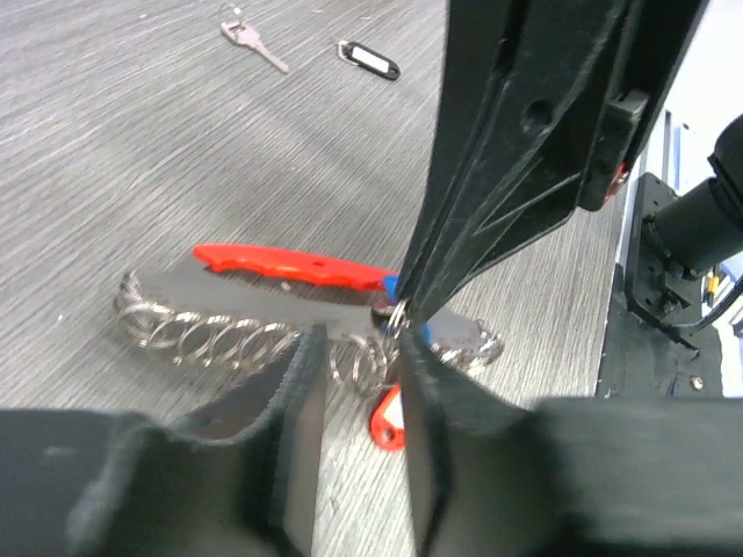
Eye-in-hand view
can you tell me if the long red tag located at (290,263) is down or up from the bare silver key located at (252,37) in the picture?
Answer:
Down.
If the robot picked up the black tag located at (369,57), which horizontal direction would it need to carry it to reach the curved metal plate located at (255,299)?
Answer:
Left.
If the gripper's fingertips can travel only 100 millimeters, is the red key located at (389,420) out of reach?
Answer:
No.
